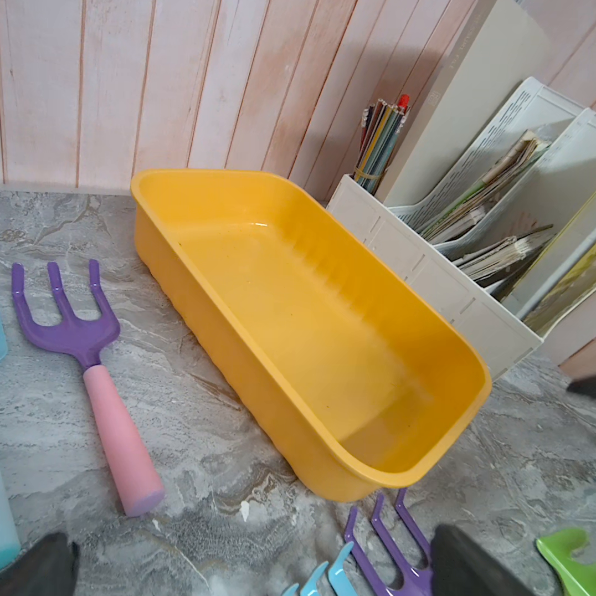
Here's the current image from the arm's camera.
left/right shift for the purple fork at [77, 337]:
left by 0.14 m
forward gripper travel left to the purple fork at [77, 337]:
0.20 m
